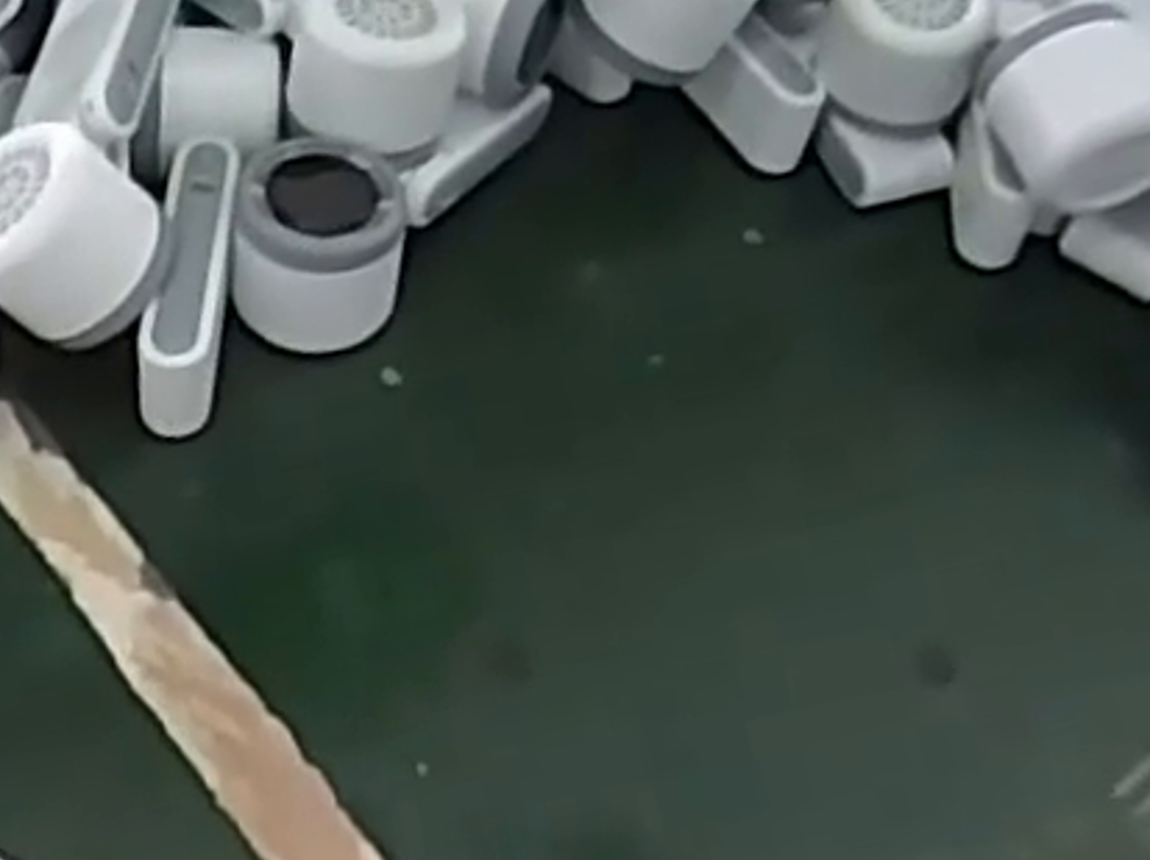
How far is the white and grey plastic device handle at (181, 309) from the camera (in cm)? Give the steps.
Edge pixels: (210, 139), (164, 440)
Real size ≈ 10.3 cm
Size in the image = √((210 − 164)² + (440 − 139)²) = 304 px
Focal length ≈ 1870 px
Distance from the camera = focal length × real size / size in the image = 1870 × 10.3 / 304 = 63.4 cm
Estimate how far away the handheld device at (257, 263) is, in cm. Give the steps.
Edge pixels: (194, 141), (194, 436)
Real size ≈ 10.3 cm
Size in the image = 436 − 141 = 295 px
Distance from the camera = focal length × real size / size in the image = 1870 × 10.3 / 295 = 65.3 cm
